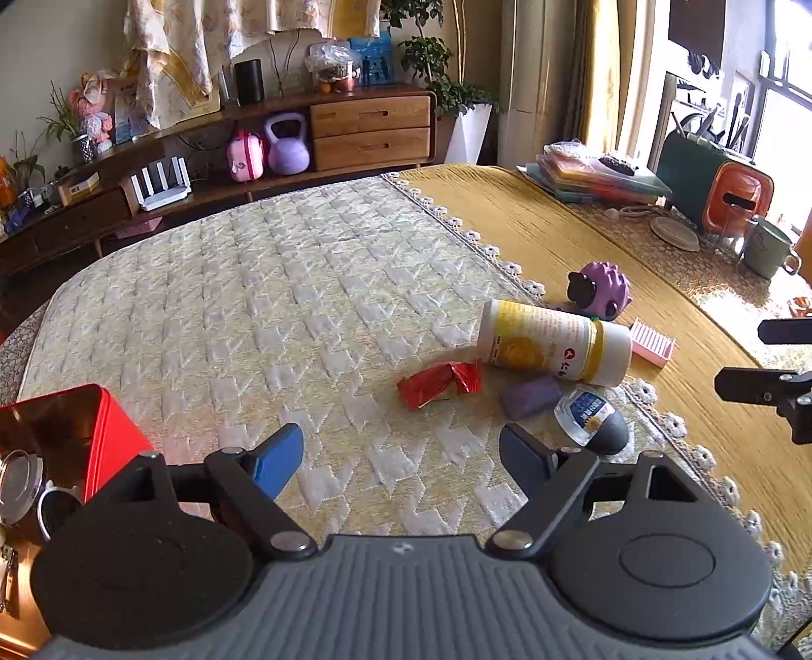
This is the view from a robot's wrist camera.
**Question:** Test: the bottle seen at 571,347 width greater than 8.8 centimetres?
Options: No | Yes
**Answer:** No

